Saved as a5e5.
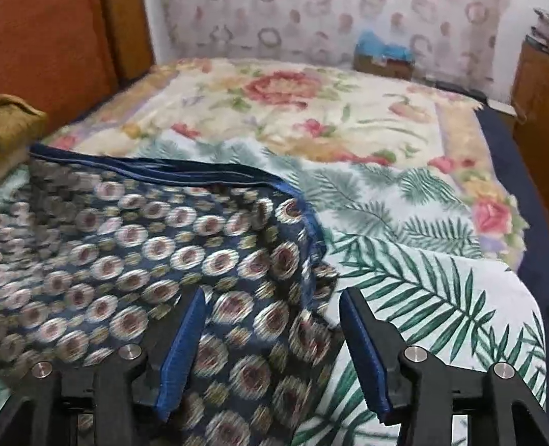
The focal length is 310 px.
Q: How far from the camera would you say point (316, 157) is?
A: 28.1 inches
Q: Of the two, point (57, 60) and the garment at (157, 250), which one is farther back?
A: point (57, 60)
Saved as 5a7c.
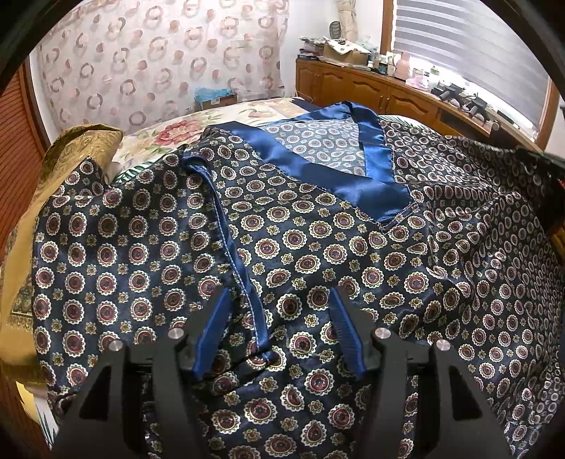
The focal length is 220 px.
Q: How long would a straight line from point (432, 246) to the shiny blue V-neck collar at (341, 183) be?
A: 3.4 inches
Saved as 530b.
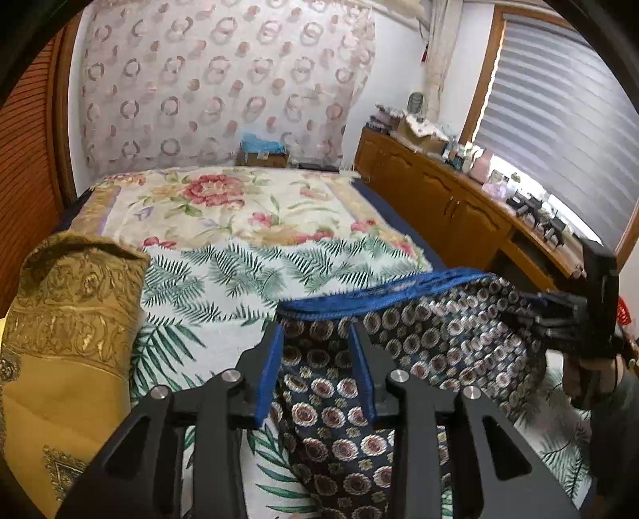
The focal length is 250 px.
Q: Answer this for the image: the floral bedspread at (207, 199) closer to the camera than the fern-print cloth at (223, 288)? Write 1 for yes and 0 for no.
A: 0
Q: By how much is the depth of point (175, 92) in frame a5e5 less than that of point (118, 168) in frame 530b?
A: 9.2 inches
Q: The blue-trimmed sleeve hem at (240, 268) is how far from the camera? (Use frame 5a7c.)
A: 4.9 inches
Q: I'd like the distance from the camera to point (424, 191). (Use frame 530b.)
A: 55.7 inches
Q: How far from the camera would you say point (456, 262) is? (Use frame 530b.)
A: 50.2 inches
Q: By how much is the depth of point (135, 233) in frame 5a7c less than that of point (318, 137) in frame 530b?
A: 63.8 inches
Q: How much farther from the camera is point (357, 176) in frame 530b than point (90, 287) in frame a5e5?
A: 72.1 inches
